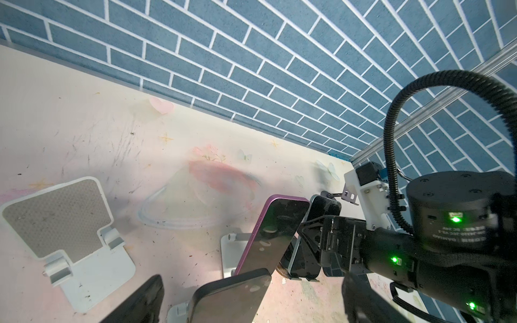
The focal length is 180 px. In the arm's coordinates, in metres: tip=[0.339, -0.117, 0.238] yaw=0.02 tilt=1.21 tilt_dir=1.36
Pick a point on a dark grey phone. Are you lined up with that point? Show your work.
Dark grey phone: pixel (232, 296)
Where the gripper would land, going straight down: (213, 291)
Error right in the picture ≈ 0.020 m
Error up in the picture ≈ -0.001 m
Picture right, in the arm's axes = (cos(yaw), sin(yaw)) = (cos(0.02), sin(0.02)) = (1.000, 0.020)
Picture up, in the arm's axes = (-sin(yaw), cos(yaw)) = (-0.020, 1.000)
Move = error right × picture right + error up × picture up = 0.020 × (1.000, 0.020) + (-0.001) × (-0.020, 1.000) = (0.020, -0.001) m
Goal = tip + move = (0.339, -0.117) + (0.020, -0.001) = (0.359, -0.118) m
Distance to move = √(0.020² + (-0.001)²) = 0.02002 m
Lined up (within 0.02 m)? 0.02002 ≥ 0.02, so no
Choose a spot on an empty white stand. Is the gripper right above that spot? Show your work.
Empty white stand: pixel (56, 218)
Where the gripper would land, going straight down: (213, 291)
Error right in the picture ≈ -0.132 m
Error up in the picture ≈ 0.055 m
Picture right, in the arm's axes = (cos(yaw), sin(yaw)) = (cos(0.02), sin(0.02)) = (1.000, 0.020)
Picture up, in the arm's axes = (-sin(yaw), cos(yaw)) = (-0.020, 1.000)
Move = error right × picture right + error up × picture up = -0.132 × (1.000, 0.020) + 0.055 × (-0.020, 1.000) = (-0.133, 0.052) m
Goal = tip + move = (0.339, -0.117) + (-0.133, 0.052) = (0.206, -0.065) m
Distance to move = √((-0.133)² + 0.052²) = 0.143 m
Lined up (within 0.02 m)? 0.143 ≥ 0.02, so no
